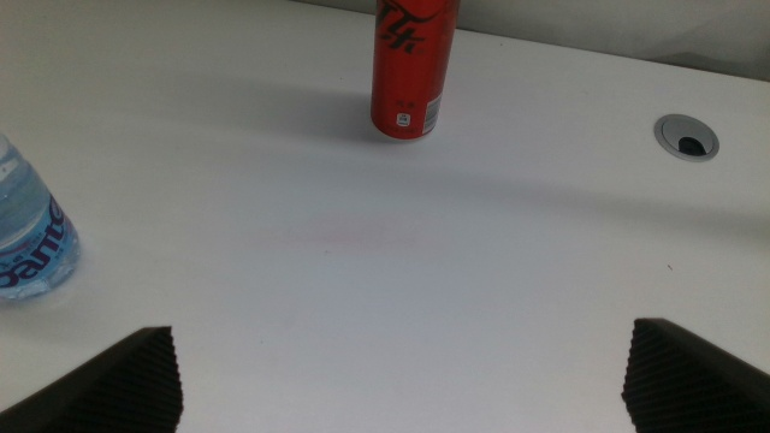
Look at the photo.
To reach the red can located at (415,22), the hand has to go right.
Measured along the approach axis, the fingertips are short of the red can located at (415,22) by 27 centimeters.
